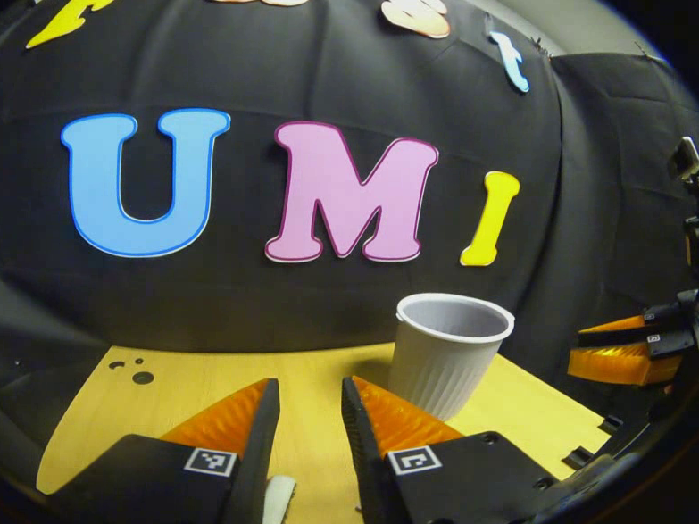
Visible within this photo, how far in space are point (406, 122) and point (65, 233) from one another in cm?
65.8

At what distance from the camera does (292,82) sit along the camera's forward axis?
0.362m

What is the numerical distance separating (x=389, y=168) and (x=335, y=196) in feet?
0.390

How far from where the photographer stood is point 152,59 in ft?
0.828

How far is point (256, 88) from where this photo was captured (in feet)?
1.137

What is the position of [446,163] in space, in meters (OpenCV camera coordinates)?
(0.205, -0.221, 0.528)

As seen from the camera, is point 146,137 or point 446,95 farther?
point 446,95

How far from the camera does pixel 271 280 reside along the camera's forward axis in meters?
0.496

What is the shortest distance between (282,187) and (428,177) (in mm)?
283

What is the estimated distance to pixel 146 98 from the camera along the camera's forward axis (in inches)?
11.13

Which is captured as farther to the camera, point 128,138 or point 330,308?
point 330,308

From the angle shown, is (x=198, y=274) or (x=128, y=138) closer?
(x=128, y=138)

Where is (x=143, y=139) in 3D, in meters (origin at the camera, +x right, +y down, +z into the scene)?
(-0.302, -0.211, 0.309)

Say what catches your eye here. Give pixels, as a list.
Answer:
- table (178, 398)
- cup (450, 353)

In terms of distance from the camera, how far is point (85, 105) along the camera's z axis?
234 millimetres

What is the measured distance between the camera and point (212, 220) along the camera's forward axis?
41.3cm

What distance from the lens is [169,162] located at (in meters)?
0.341

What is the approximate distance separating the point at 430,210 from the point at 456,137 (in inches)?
7.33
